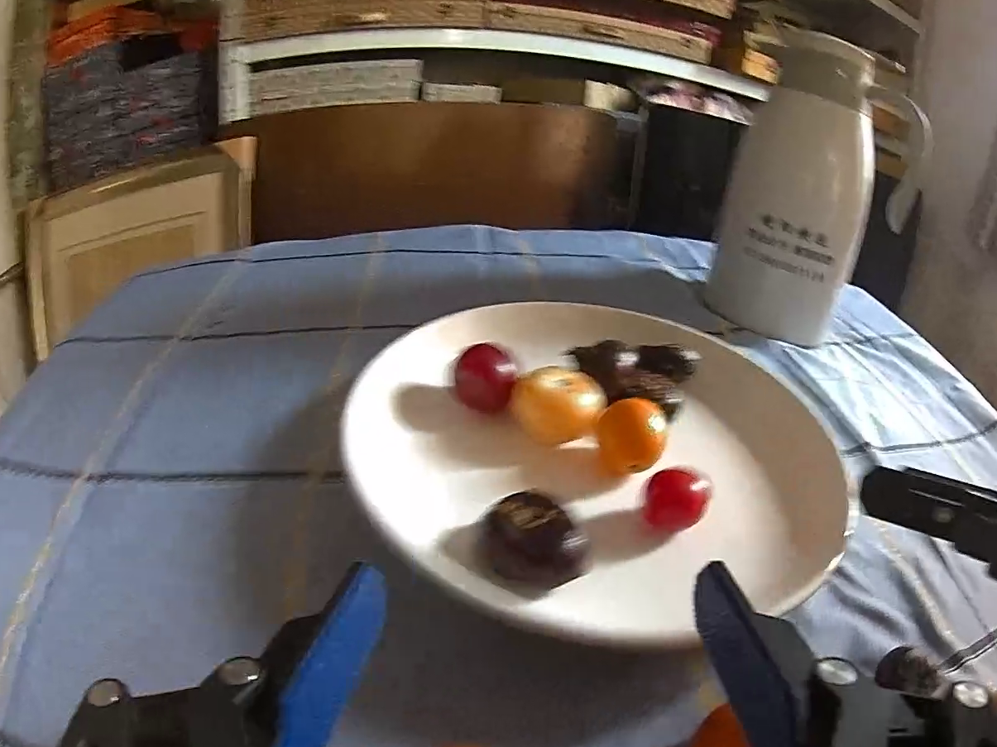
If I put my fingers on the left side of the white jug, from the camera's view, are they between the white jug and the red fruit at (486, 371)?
yes
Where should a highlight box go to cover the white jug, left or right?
right
